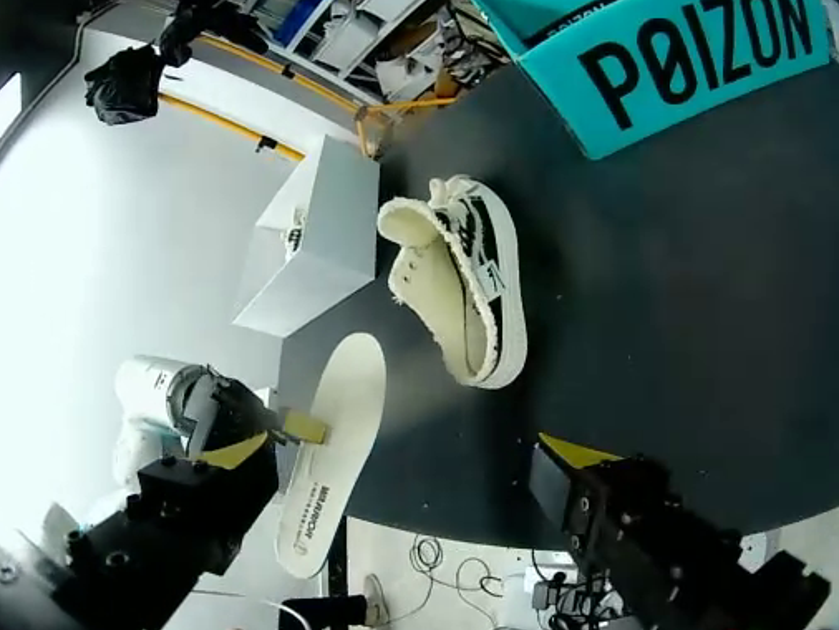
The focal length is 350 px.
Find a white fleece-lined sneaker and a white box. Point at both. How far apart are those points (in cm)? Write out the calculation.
White fleece-lined sneaker: at (465, 244), depth ~ 31.6 cm
White box: at (284, 290), depth ~ 61.0 cm
Offset in the image plane ~ 27.7 cm
Depth offset = 61.0 - 31.6 = 29.4 cm
Total distance = sqrt(offset in the image plane**2 + depth offset**2) = sqrt(27.7**2 + 29.4**2) = 40.4 cm
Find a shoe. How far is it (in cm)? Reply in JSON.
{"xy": [377, 617], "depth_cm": 126.8}
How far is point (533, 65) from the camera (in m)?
0.218
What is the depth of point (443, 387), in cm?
40.3
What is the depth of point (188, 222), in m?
1.501
